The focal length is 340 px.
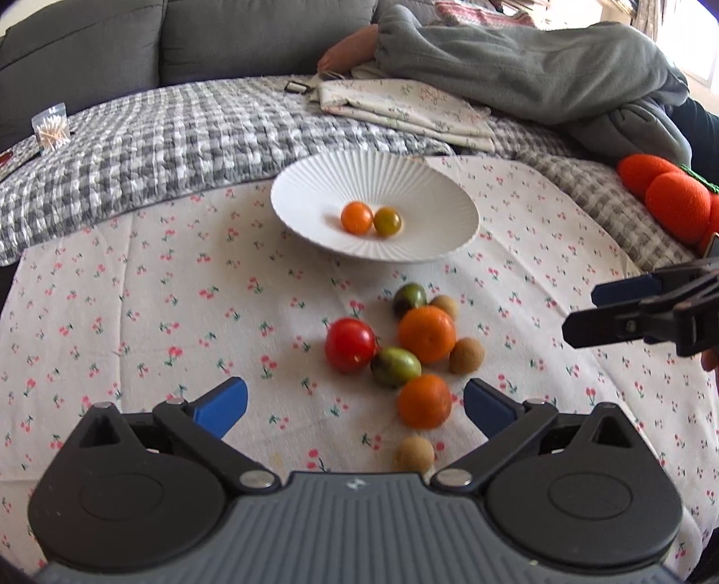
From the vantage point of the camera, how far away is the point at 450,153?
0.482 metres

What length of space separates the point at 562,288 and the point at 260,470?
0.367m

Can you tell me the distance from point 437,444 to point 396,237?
210 millimetres

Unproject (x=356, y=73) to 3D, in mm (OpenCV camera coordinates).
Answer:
(3, -531, 647)

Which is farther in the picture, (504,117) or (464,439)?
(504,117)

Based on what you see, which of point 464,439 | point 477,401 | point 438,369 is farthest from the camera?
point 438,369

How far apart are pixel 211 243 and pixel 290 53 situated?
0.673 meters

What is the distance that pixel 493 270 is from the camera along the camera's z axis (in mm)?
332

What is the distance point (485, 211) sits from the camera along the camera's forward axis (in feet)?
1.348

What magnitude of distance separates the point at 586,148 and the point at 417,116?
0.446m

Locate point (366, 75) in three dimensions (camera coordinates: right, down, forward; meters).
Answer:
(0.026, -0.515, 0.635)

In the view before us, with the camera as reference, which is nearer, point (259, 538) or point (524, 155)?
point (259, 538)

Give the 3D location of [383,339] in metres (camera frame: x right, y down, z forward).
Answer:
(0.022, 0.030, 0.261)

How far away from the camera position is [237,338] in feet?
0.814

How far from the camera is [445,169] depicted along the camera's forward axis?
1.482 feet

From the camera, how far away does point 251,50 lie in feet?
2.075

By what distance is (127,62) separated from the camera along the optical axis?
52.9cm

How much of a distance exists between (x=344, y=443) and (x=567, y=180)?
1.730ft

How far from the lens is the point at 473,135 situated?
0.508 meters

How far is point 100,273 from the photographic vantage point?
0.275 m

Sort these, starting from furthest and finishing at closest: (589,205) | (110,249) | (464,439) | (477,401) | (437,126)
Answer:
(437,126)
(589,205)
(110,249)
(464,439)
(477,401)

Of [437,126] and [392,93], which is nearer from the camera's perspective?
[437,126]

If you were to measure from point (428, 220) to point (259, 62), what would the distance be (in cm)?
68.3
